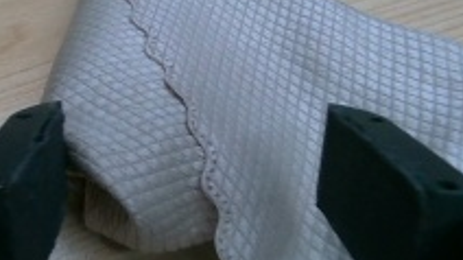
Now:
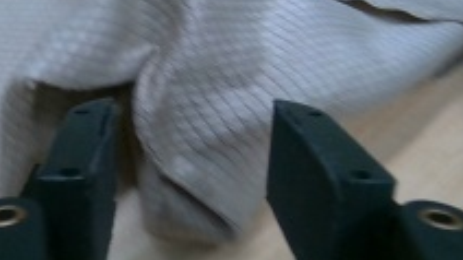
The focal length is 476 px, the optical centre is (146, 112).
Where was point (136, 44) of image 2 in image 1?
moved
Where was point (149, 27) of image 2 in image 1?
moved
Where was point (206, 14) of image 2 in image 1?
moved
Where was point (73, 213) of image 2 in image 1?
on the gripper
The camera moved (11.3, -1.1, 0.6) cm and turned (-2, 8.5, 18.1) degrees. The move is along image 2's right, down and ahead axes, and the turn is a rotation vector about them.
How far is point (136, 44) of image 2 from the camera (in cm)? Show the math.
Same point in image 1: it moved, so can't triangulate
Depth by eye ≈ 10.1 cm
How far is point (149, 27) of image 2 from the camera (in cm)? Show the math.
Same point in image 1: it moved, so can't triangulate
Depth by eye ≈ 10.1 cm
